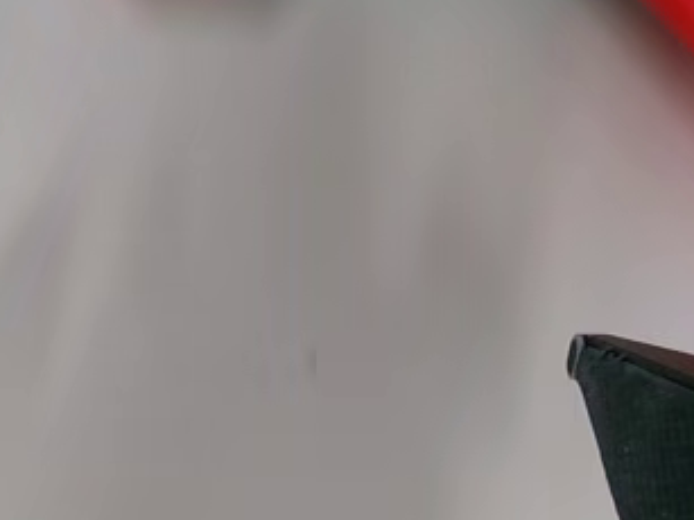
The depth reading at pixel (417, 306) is 196 millimetres.
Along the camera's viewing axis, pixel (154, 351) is 183 millimetres out.
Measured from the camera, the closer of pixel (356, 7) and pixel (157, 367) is pixel (157, 367).
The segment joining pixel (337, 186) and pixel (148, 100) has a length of 51 millimetres.
